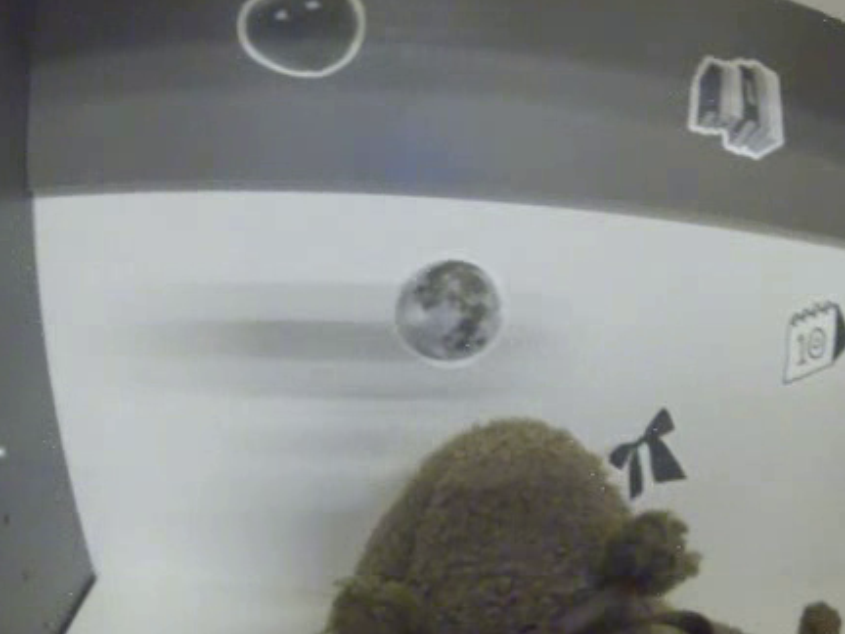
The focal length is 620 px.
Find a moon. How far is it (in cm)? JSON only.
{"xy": [448, 310], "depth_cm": 22.9}
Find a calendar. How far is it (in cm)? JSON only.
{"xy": [814, 341], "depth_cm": 22.6}
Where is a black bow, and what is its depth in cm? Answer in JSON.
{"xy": [658, 452], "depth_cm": 25.2}
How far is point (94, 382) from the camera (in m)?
0.246
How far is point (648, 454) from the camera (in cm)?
25.2
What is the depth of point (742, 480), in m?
0.256
